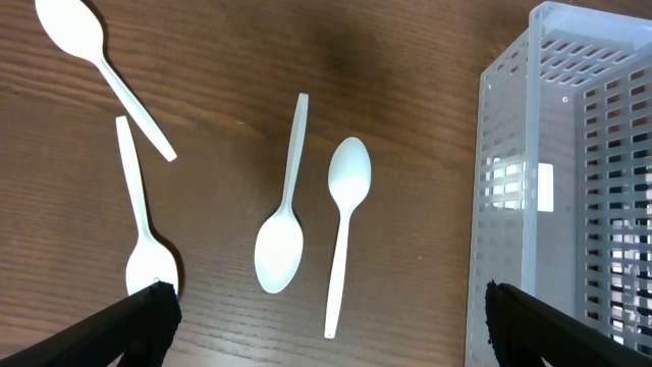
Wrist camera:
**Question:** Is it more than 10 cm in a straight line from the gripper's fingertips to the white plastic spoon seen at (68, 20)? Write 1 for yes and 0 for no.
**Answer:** 1

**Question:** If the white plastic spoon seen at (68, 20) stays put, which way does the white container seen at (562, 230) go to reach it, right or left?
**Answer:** Left.

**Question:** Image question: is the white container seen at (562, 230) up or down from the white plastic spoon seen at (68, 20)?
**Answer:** Down.

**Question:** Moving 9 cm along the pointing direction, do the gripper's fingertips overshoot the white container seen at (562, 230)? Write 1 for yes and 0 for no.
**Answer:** 0

